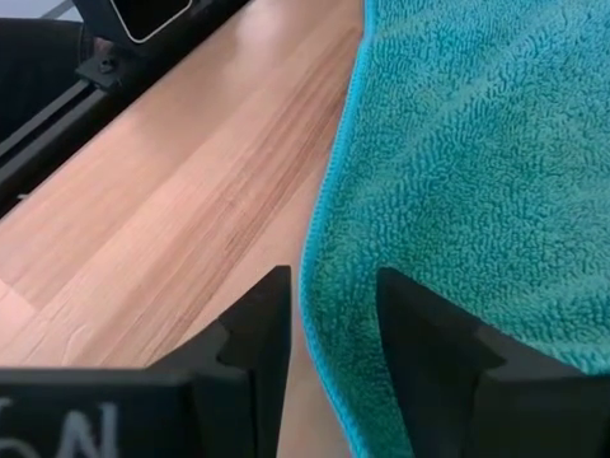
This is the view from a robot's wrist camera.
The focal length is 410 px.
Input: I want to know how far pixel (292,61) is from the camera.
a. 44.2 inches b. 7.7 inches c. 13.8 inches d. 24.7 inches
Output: b. 7.7 inches
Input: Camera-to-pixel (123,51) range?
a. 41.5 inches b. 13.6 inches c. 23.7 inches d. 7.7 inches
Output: d. 7.7 inches
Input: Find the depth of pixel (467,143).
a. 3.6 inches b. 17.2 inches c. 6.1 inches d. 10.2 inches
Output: c. 6.1 inches
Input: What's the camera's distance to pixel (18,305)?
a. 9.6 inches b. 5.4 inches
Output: b. 5.4 inches
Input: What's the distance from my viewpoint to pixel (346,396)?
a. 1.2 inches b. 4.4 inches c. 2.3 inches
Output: b. 4.4 inches
